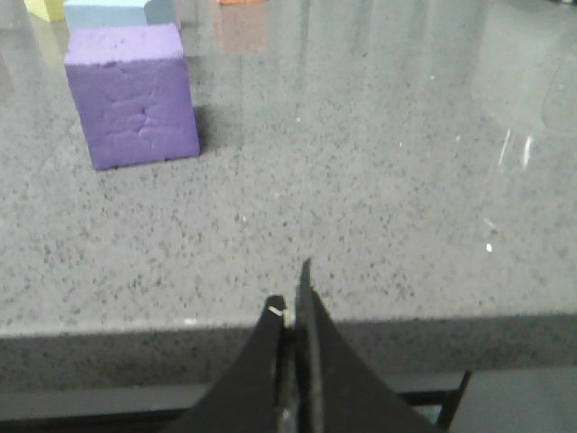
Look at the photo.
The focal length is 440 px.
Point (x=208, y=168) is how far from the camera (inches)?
It's roughly 9.9 inches from the lens.
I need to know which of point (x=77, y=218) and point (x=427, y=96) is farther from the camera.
Point (x=427, y=96) is the more distant one.
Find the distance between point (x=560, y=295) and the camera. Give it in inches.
Roughly 7.0 inches.
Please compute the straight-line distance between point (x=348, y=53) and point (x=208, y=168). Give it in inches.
About 8.6 inches apart.
